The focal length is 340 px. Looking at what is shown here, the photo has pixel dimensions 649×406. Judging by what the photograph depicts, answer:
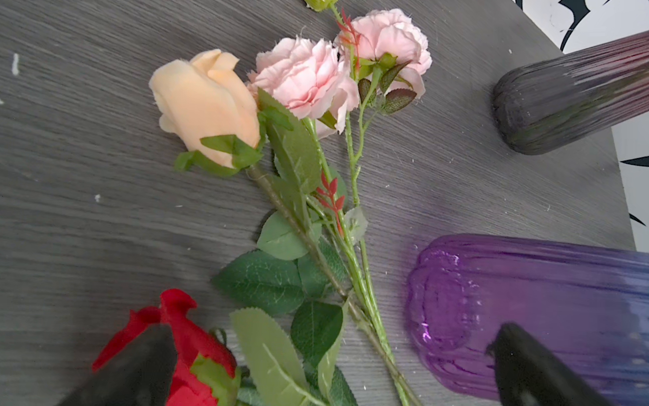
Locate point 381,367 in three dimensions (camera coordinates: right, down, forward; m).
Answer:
(0.040, 0.105, 0.251)

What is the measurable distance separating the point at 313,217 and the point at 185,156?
8.6cm

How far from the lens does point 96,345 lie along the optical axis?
16.2cm

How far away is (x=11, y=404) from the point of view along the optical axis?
0.475 feet

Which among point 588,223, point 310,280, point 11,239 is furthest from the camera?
point 588,223

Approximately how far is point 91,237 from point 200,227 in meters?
0.05

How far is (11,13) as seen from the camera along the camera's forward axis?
0.495ft

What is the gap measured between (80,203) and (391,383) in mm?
221

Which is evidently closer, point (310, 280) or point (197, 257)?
point (197, 257)

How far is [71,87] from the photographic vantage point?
6.38 inches

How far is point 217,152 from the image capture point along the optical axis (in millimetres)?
164

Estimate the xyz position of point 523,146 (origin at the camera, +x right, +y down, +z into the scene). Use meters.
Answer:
(0.241, -0.066, 0.399)

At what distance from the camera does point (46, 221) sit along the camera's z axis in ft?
0.51

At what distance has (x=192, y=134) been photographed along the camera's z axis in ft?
0.53

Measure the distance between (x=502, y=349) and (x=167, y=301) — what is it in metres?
0.13

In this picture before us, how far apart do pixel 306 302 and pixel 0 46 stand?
0.20 meters

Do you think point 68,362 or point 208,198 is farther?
point 208,198

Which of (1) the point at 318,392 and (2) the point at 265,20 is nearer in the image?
(1) the point at 318,392

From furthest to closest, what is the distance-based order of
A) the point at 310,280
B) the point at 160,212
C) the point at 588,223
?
1. the point at 588,223
2. the point at 310,280
3. the point at 160,212

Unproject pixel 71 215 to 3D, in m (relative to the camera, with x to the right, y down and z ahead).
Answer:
(-0.117, 0.004, 0.159)

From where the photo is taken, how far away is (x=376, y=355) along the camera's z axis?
9.83 inches

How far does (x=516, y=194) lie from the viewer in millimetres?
400

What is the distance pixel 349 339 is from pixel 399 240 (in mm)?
83
